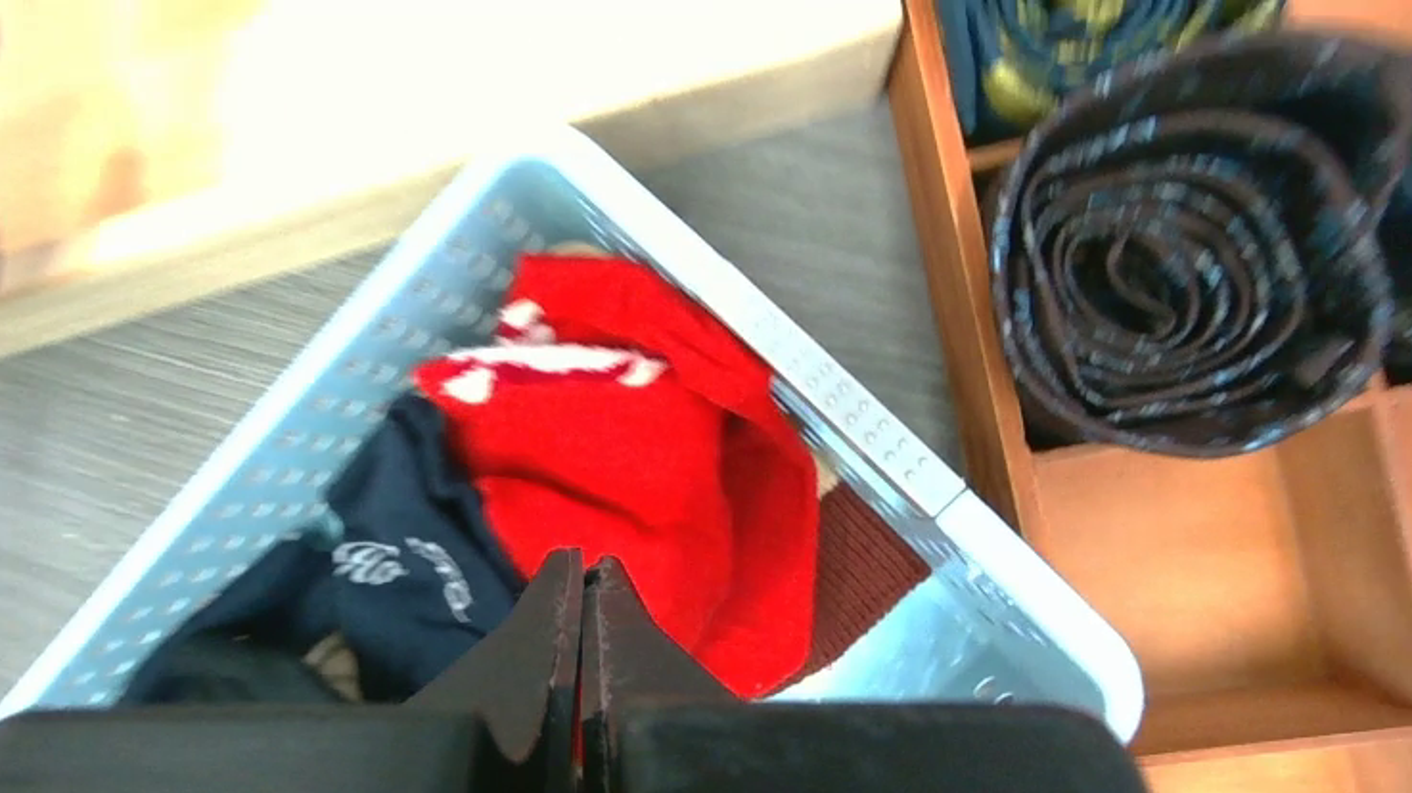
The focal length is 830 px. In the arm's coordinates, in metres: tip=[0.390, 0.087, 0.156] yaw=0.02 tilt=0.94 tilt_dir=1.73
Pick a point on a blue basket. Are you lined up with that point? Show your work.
Blue basket: at (529, 192)
Spot straight below the gripper: (660, 542)
Offset right in the picture ≈ -0.028 m
Offset up in the picture ≈ 0.099 m
Picture right, in the arm's axes = (cos(yaw), sin(yaw)) = (cos(0.02), sin(0.02)) = (1.000, 0.020)
Picture up, in the arm's axes = (-sin(yaw), cos(yaw)) = (-0.020, 1.000)
Move = offset right · picture right + offset up · picture up = -0.028 · (1.000, 0.020) + 0.099 · (-0.020, 1.000) = (-0.030, 0.098) m
Goal = tip + move = (0.390, 0.087) + (-0.030, 0.098) = (0.360, 0.185) m
Length of the move = √((-0.030)² + 0.098²) = 0.102 m
Lined up (within 0.02 m)? 0.102 ≥ 0.02, so no
